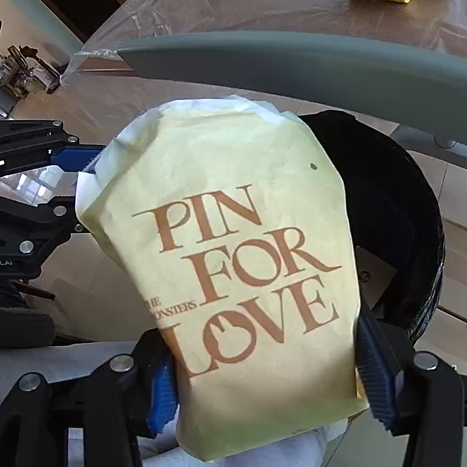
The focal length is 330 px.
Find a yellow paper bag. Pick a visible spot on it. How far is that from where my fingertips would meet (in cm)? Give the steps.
Where the fingertips would meet: at (277, 312), depth ≈ 12.9 cm
Yellow paper bag: at (226, 268), depth ≈ 9.2 cm
Forward = object depth - fingertip depth = 9.2 - 12.9 = -3.7 cm
Right of the fingertips ≈ -1.5 cm
Down from the fingertips ≈ -2.3 cm
Total distance = √(forward² + right² + down²) = √((-3.7)² + (-1.5)² + (-2.3)²) = 4.6 cm
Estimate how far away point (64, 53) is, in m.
2.445
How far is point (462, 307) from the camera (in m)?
0.359
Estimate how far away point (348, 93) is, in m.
0.113
